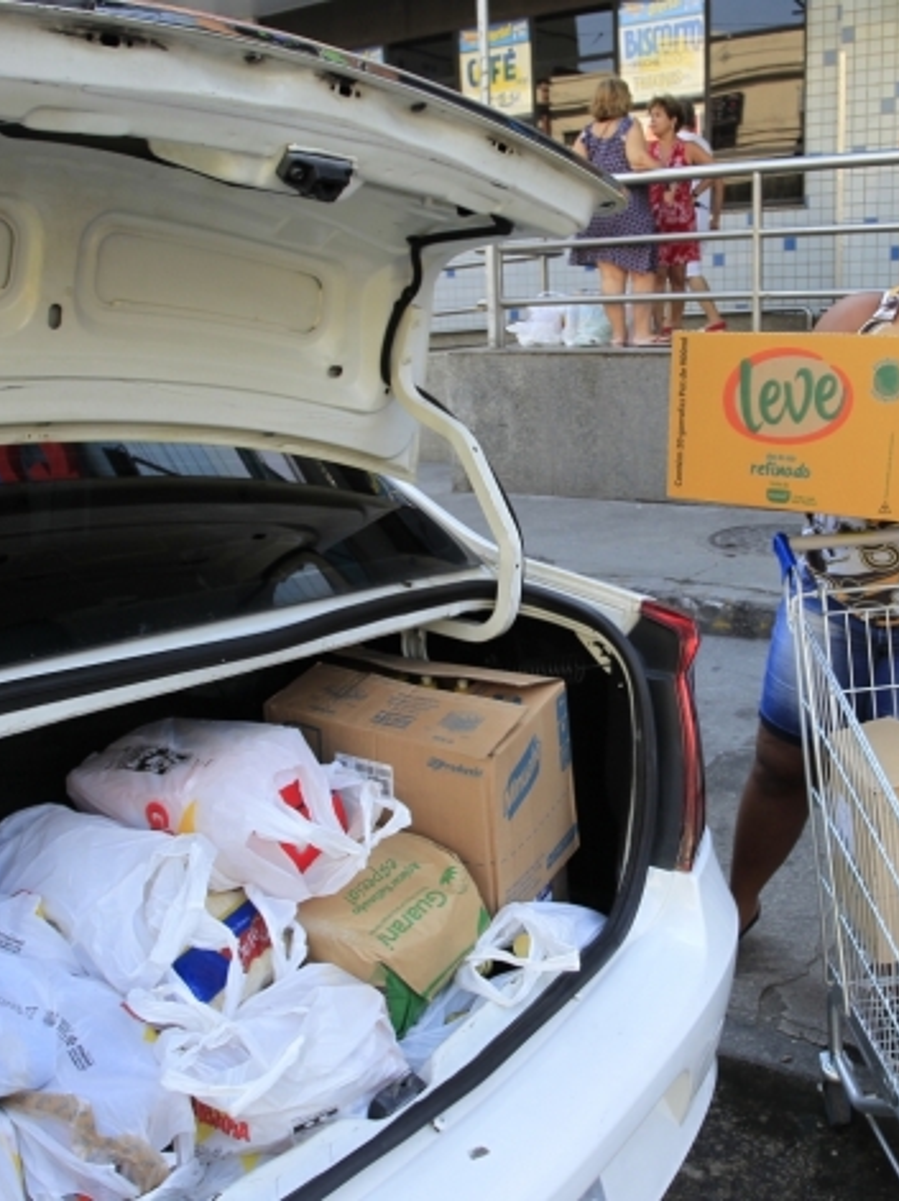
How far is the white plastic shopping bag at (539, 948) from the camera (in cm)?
193.5
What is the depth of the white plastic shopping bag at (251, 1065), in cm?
164.2
